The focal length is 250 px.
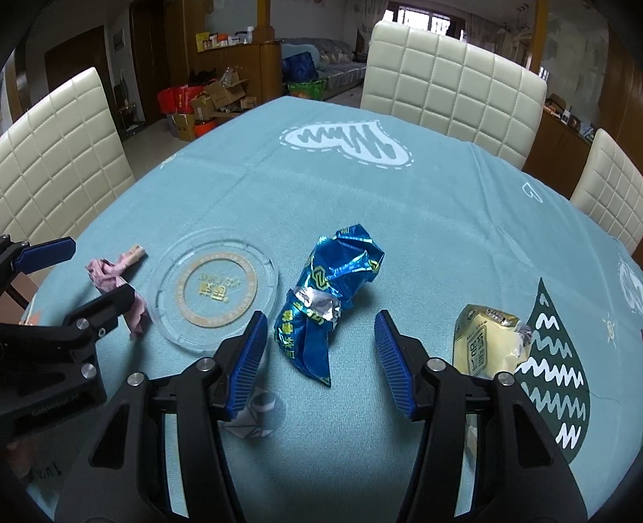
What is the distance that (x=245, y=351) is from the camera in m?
0.087

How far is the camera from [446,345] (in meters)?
0.131

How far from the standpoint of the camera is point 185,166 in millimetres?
244

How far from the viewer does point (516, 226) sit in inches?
8.22

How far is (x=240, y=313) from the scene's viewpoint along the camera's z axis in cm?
13.9

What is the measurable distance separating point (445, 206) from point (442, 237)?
48 mm

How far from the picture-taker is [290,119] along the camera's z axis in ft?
1.091

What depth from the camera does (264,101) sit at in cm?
180.0

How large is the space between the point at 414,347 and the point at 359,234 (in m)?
0.066

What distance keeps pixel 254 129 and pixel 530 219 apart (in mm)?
386

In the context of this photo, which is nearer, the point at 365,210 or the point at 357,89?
the point at 365,210

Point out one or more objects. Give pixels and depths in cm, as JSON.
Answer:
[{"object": "blue wrapper", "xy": [334, 282], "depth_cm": 12.3}]

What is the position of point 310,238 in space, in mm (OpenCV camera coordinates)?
(-7, -14, 179)

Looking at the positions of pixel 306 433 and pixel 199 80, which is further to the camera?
pixel 199 80

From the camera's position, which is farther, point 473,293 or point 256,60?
point 256,60

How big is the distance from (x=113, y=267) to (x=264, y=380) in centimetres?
13.2

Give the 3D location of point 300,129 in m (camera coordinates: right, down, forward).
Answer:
(-0.028, -0.174, 0.305)

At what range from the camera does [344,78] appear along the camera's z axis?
280.9cm
